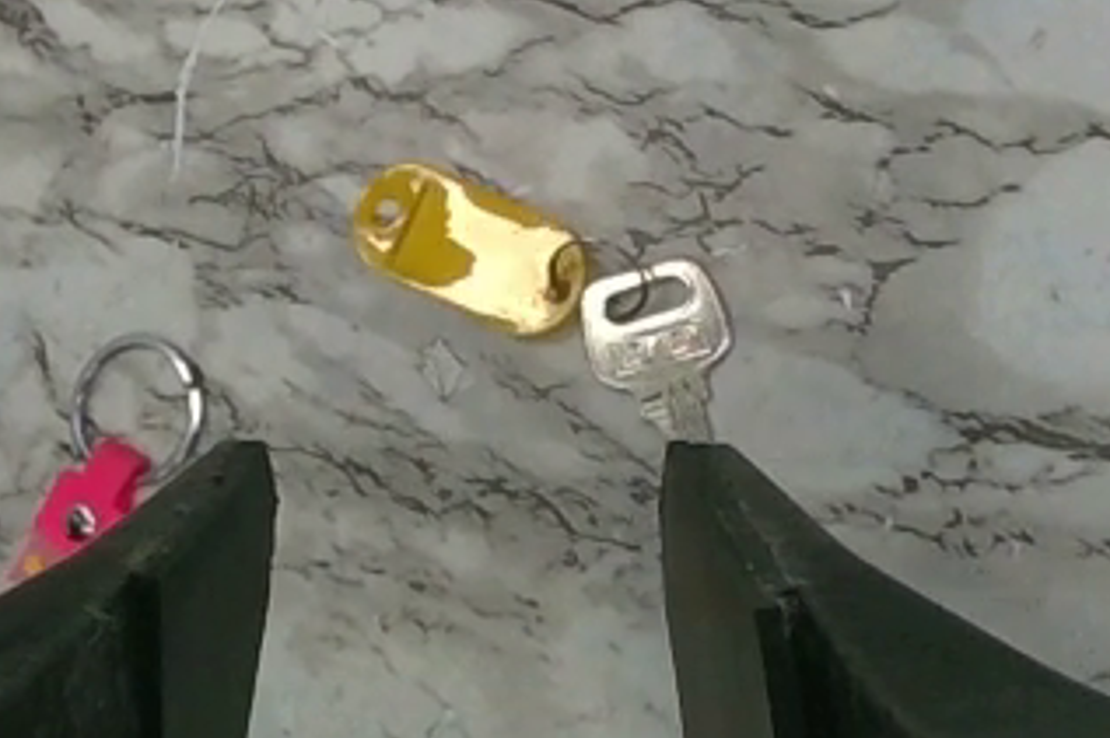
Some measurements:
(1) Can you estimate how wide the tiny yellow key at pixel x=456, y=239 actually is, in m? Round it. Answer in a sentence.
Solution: A grasp on the tiny yellow key at pixel x=456, y=239 requires a jaw opening of about 0.02 m.
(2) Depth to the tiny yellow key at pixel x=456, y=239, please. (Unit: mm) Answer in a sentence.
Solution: In this image, the depth of the tiny yellow key at pixel x=456, y=239 is roughly 249 mm.
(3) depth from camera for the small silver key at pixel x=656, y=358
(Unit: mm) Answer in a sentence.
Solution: The small silver key at pixel x=656, y=358 has a depth from the camera of 237 mm.
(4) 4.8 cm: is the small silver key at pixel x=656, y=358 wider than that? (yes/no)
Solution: no
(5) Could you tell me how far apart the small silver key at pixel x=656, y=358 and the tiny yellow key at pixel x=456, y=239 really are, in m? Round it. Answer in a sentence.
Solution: The Euclidean distance from the small silver key at pixel x=656, y=358 to the tiny yellow key at pixel x=456, y=239 measures 0.04 m.
